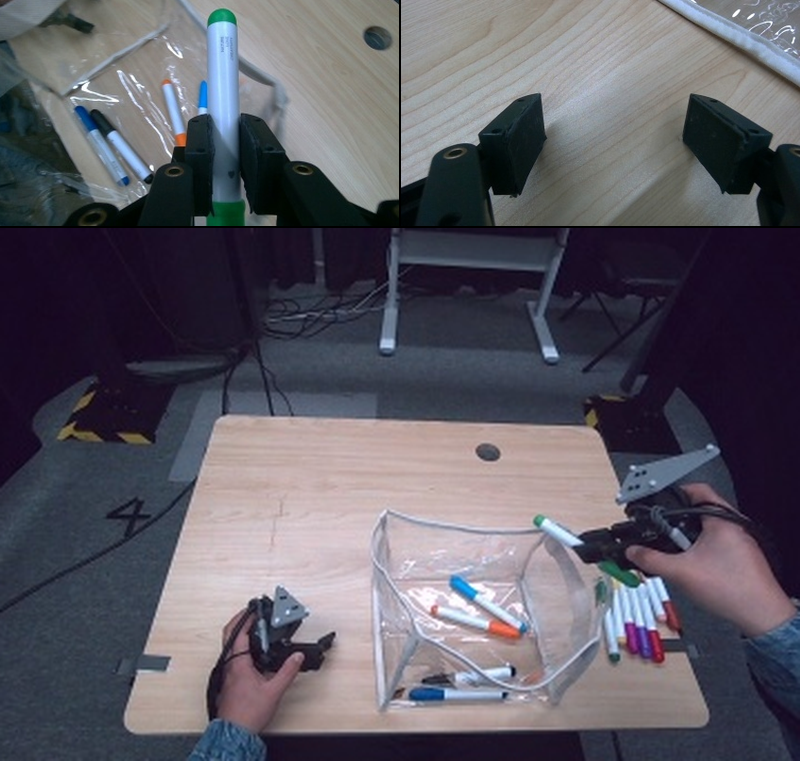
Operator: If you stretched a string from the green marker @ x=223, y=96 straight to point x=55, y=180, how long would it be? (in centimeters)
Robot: 33.6
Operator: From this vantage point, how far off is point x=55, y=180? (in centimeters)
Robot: 33.7
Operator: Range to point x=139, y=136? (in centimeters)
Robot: 33.5
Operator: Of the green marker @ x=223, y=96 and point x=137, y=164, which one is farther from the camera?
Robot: point x=137, y=164
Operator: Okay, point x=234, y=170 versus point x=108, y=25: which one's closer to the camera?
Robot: point x=234, y=170
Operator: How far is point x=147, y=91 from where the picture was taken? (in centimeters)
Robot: 35.6
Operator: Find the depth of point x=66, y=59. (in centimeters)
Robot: 37.5
